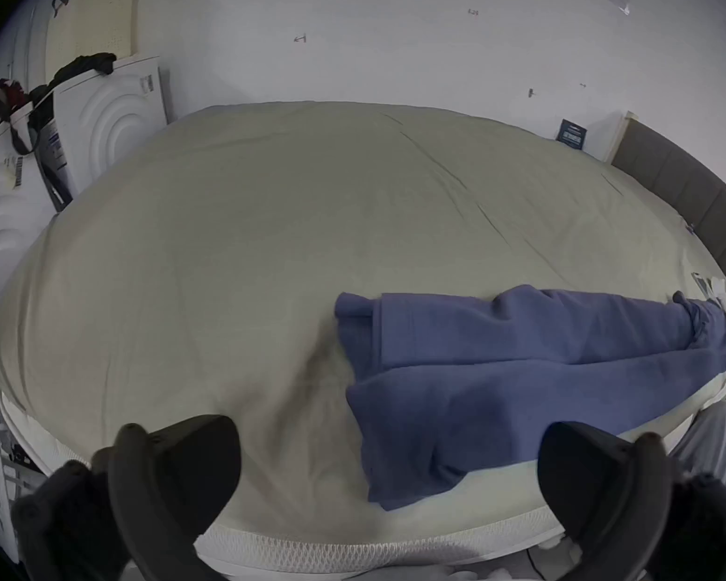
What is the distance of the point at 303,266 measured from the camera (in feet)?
0.754

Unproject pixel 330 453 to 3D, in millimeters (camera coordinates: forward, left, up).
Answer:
(133, 21, -93)

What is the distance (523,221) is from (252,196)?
351mm

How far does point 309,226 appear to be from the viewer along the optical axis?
26.7 centimetres

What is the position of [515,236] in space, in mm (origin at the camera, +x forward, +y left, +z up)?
(274, -178, 65)

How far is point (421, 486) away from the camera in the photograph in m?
0.110

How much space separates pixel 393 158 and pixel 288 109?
1.747 ft

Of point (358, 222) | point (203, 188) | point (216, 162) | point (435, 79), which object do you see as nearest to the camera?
point (358, 222)

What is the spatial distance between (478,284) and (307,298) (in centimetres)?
14.7

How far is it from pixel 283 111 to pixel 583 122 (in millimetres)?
1349

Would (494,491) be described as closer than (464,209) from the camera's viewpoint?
Yes

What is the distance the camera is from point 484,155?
1.514 feet

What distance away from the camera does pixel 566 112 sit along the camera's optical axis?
2.640 feet

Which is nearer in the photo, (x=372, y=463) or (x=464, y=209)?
(x=372, y=463)

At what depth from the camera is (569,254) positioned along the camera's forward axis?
26.2cm

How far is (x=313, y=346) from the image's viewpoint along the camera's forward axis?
17.9cm

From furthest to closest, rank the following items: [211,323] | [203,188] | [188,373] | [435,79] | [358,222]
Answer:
[435,79] > [203,188] > [358,222] > [211,323] > [188,373]

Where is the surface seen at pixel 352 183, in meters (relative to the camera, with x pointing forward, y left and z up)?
(0.331, 0.017, 0.141)

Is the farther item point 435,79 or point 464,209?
point 435,79

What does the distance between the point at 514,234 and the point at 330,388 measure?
0.267 m

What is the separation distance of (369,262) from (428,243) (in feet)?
0.218

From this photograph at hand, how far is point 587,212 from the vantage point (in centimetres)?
35.8

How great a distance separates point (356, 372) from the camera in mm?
164
